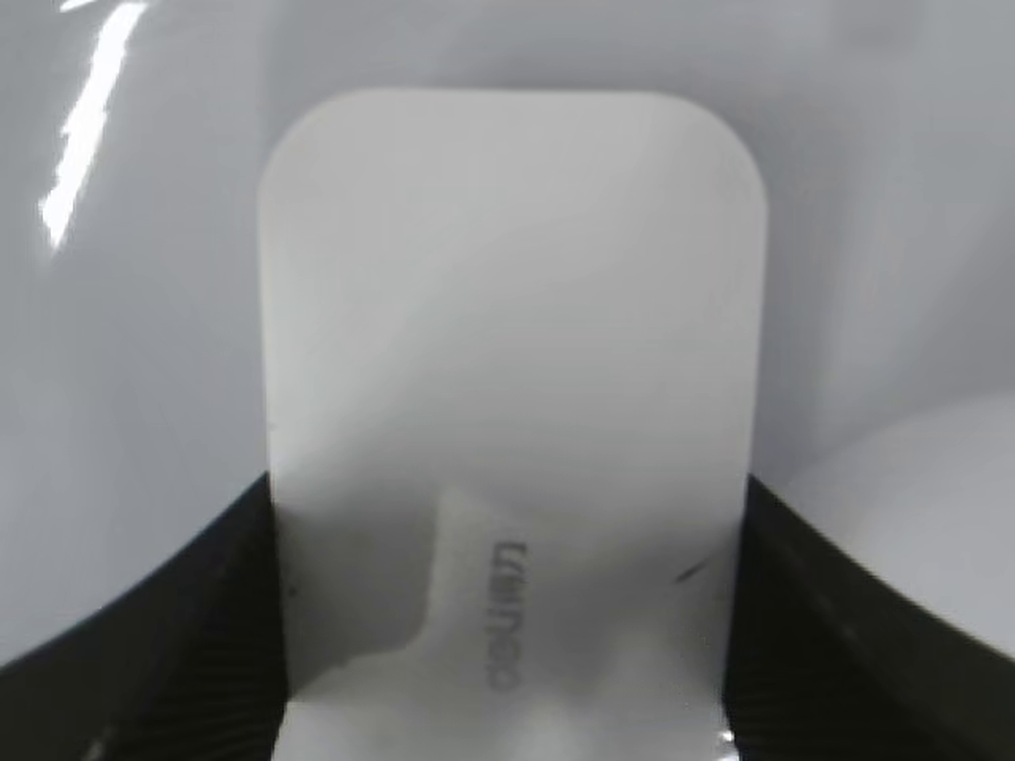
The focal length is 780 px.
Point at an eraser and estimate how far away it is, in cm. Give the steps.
Position in the image: (508, 347)
Endpoints: (268, 424), (752, 424)
Span in pixels = 752 - 268 = 484 px
Real span ~ 6.0 cm
Depth = focal length * real span / span in pixels = 780 * 6.0 / 484 = 9.7 cm
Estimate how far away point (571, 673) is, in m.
0.102
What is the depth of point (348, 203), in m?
0.092
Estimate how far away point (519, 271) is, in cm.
9.2
